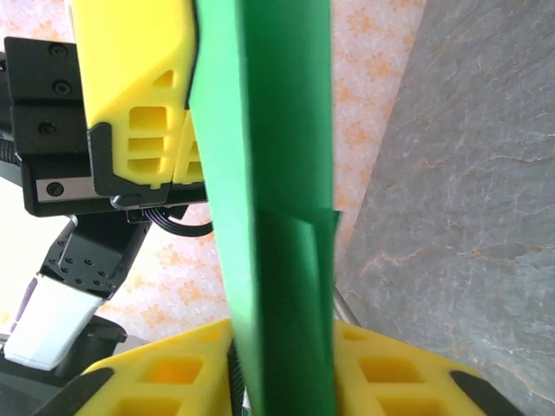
**What's the camera depth reading for the spot at pixel <199, 361> (m)? Return JSON.**
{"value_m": 0.068}

**What's the camera depth reading for the spot at pixel <35, 292> (m)? Return JSON.**
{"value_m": 0.285}

**What's the camera depth reading for the paper at pixel <269, 130> (m)? Return JSON.**
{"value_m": 0.052}

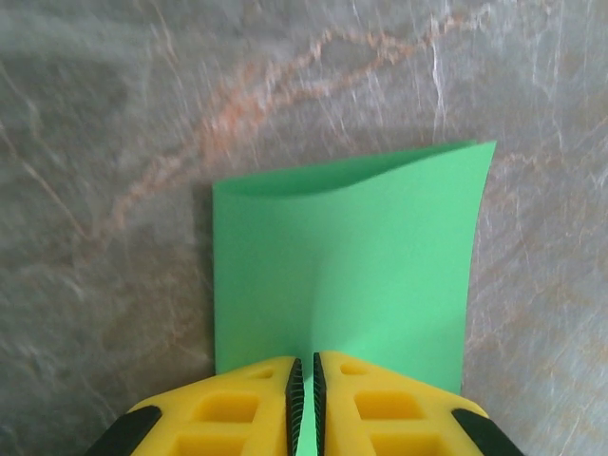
**What's the camera depth reading for the paper at pixel <342, 267> (m)? Return JSON.**
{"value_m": 0.100}

**What's the camera depth reading for the spot at pixel <161, 407> (m)? Return JSON.**
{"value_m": 0.064}

**What's the camera depth reading for the spot at pixel <378, 105> (m)? Return JSON.**
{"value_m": 0.091}

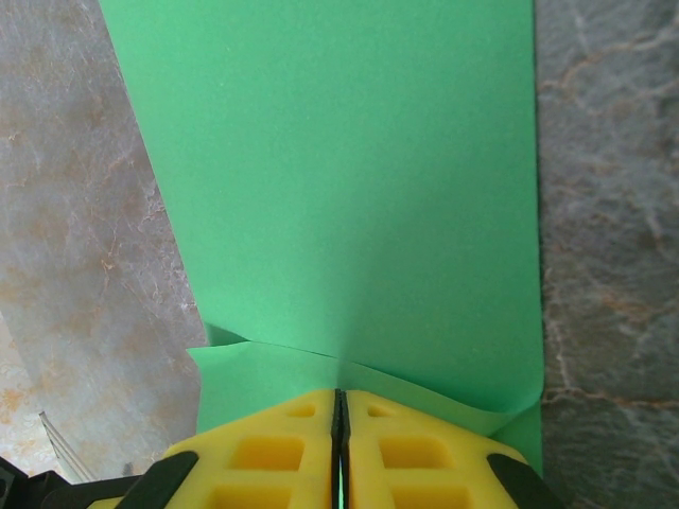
**What's the camera depth reading for the sheet at pixel <350, 159> (m)? Return JSON.**
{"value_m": 0.071}

**What's the camera depth reading for the spot at pixel <507, 440> (m)? Return JSON.**
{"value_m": 0.067}

**What's the camera depth reading for the spot at pixel <20, 264> (m)? Return JSON.**
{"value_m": 0.310}

